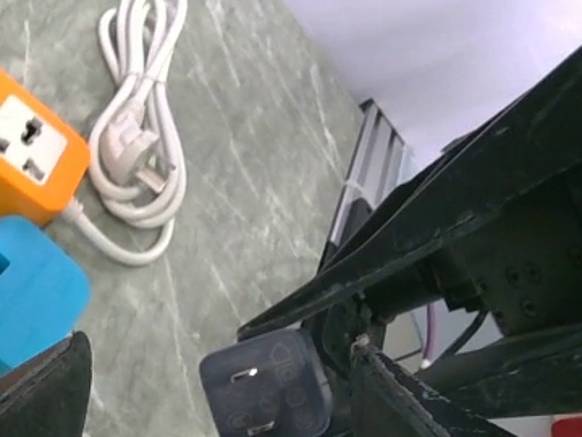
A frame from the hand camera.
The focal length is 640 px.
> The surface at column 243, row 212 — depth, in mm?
457
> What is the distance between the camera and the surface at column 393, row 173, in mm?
717
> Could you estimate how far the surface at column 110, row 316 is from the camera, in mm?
321
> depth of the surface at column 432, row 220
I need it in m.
0.149
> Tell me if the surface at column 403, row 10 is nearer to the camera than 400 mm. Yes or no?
No.
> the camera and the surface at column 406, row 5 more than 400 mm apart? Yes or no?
Yes.
